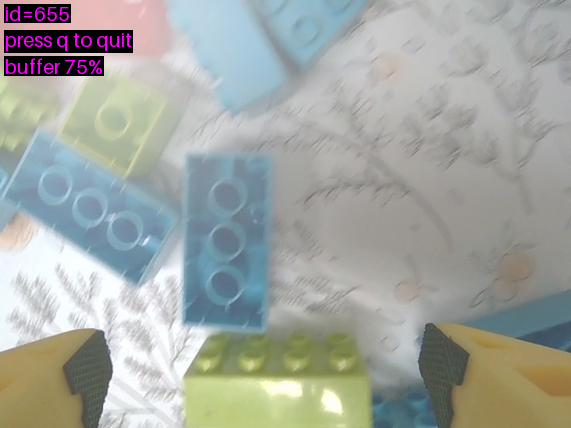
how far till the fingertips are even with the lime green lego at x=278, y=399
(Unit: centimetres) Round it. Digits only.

3

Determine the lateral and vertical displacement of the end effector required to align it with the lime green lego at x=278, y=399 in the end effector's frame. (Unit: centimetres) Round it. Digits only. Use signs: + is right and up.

[1, -5]

